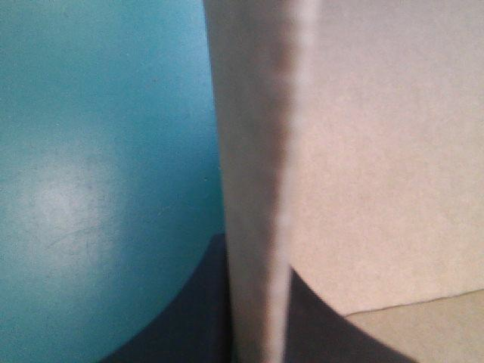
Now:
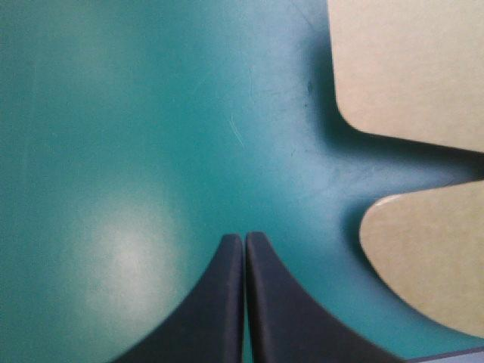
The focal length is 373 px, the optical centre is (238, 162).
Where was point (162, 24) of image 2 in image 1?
[89, 277]
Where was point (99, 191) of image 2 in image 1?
out of view
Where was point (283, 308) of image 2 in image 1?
on the gripper
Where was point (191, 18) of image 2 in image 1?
[116, 277]
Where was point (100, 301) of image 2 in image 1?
out of view
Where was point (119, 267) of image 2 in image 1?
out of view
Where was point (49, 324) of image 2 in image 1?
out of view
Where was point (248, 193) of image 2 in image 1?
out of view
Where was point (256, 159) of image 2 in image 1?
out of view
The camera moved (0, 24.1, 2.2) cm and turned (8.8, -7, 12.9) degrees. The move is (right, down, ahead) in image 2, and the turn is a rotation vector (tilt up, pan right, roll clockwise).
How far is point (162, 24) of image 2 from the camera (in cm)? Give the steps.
Same point in image 1: (89, 277)
Lens distortion: small
Without the rotation = (89, 277) rotated by (-8.8, 7, -12.9) degrees = (168, 364)
Disparity in y = 364 - 24 = 340 px
Pixels from centre = 364 - 162 = 202 px
Depth = (focal length * move down - pixels from centre * move ahead) / disparity = (373 * 24.1 - 202 * 2.2) / 340 = (8989.3 - 444.4) / 340 = 8544.9 / 340 = 25.1 cm
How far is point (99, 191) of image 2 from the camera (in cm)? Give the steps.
Same point in image 1: out of view, so can't triangulate
Depth: about 24.5 cm
